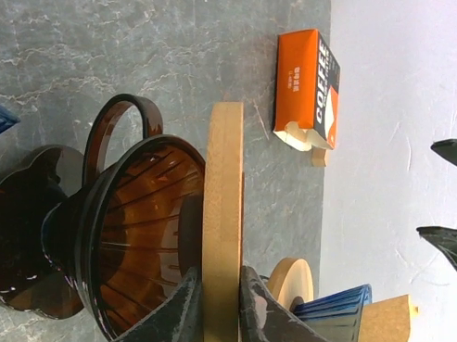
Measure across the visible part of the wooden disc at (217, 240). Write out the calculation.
True span ~ 1.2 cm
Endpoints: (203, 240), (241, 241)
Span in the image = sqrt((241 - 203)**2 + (241 - 240)**2) = 38 px
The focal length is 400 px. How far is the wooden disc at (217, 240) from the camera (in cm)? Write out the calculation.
Distance = focal length * true span / span in the image = 400 * 1.2 / 38 = 12.6 cm
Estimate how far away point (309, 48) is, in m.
0.510
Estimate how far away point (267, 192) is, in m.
0.542
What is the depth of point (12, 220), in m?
0.195
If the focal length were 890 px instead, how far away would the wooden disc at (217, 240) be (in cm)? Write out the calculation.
Distance = focal length * true span / span in the image = 890 * 1.2 / 38 = 28.1 cm
